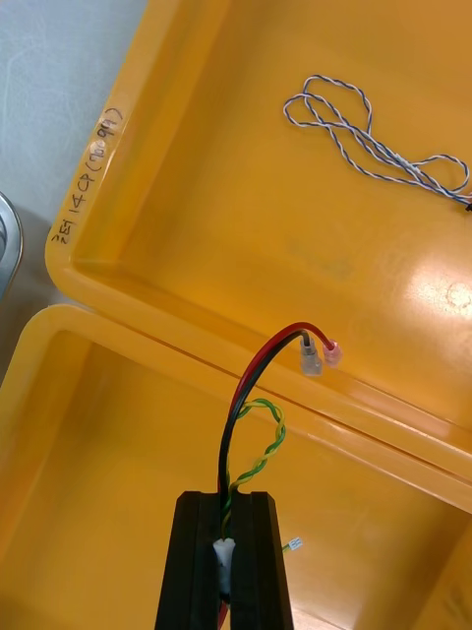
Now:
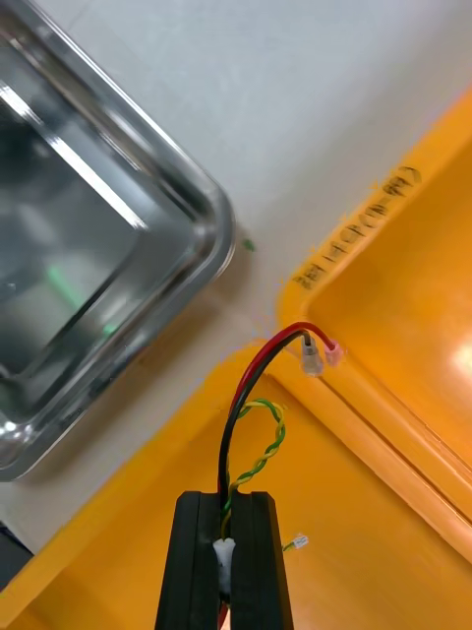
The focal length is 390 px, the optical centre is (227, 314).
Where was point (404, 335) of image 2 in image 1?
[215, 261]
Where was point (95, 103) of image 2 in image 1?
out of view
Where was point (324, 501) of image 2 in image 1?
[206, 438]
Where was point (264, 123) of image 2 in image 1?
[28, 119]
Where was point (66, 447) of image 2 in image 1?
out of view
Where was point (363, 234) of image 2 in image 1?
[94, 179]
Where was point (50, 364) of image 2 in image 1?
out of view
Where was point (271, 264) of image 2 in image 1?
hidden
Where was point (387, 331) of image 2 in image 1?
[199, 263]
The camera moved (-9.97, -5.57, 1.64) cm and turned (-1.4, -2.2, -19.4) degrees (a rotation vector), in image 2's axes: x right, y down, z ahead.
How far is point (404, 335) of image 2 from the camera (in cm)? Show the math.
Match in image 1: (215, 261)
Lens distortion: small
With the camera's turn undone = (215, 261) rotated by (1.4, 2.2, 19.4) degrees = (250, 253)
Disparity in x = 250 - 404 = -154 px
Pixels from centre = 250 - 227 = 23 px
Depth = (focal length * move right - pixels from centre * move ahead) / disparity = (390 * (-9.97) - 23 * 1.64) / (-154) = (-3888.3 - 37.72) / (-154) = -3926.02 / (-154) = 25.5 cm
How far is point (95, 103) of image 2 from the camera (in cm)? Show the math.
Match in image 1: out of view, so can't triangulate
Depth by eye ~ 25.3 cm
